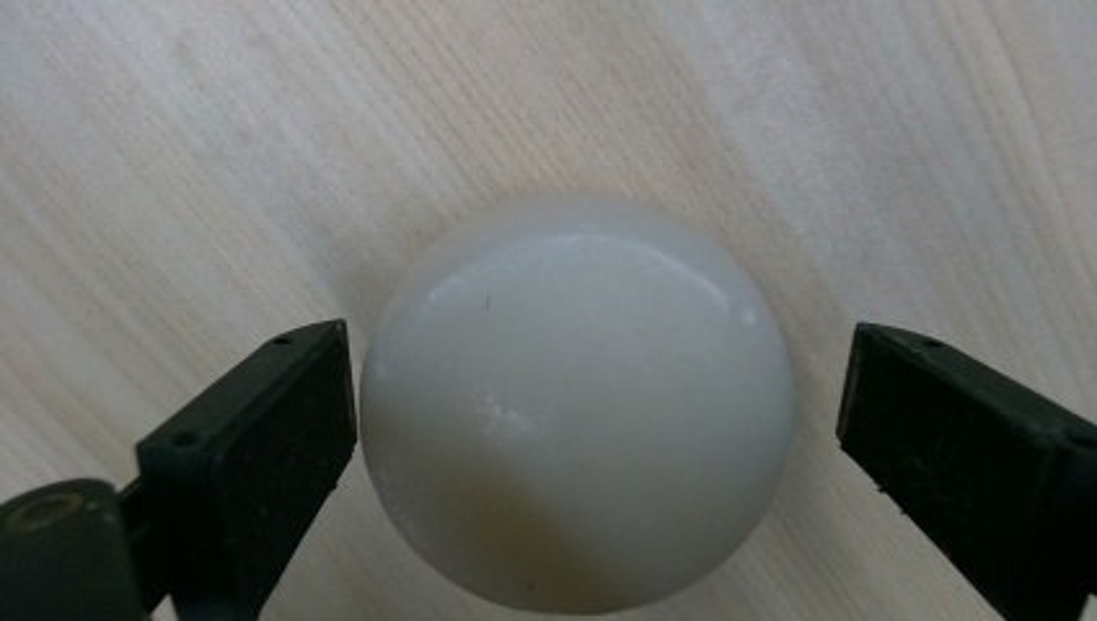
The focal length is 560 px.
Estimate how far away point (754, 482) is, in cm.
8.6
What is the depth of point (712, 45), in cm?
10.0
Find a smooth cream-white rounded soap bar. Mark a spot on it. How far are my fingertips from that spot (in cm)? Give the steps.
Where the fingertips would meet: at (592, 342), depth ≈ 11.2 cm
Smooth cream-white rounded soap bar: at (580, 394), depth ≈ 7.7 cm
Forward = object depth − fingertip depth = 7.7 − 11.2 = -3.5 cm
Right of the fingertips ≈ -0.4 cm
Down from the fingertips ≈ 0.5 cm
Straight-line distance = √(forward² + right² + down²) = √((-3.5)² + (-0.4)² + 0.5²) = 3.6 cm
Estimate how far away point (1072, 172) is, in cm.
10.6
